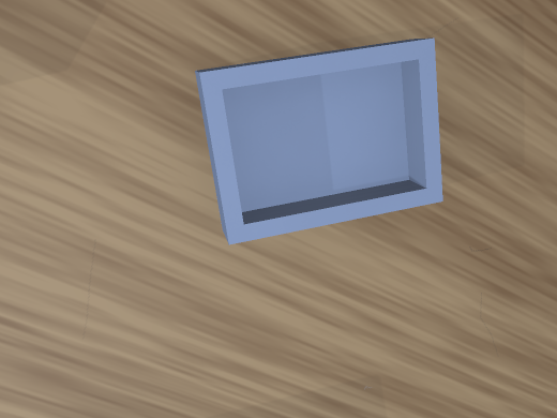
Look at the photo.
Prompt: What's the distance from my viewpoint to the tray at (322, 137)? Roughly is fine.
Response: It's roughly 10 in from the lens.

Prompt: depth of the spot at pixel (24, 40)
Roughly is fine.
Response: Roughly 8 in from the viewpoint.

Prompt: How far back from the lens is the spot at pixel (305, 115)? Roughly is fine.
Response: The spot at pixel (305, 115) sits about 9 in away.

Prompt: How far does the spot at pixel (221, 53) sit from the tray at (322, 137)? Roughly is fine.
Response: ~2 in

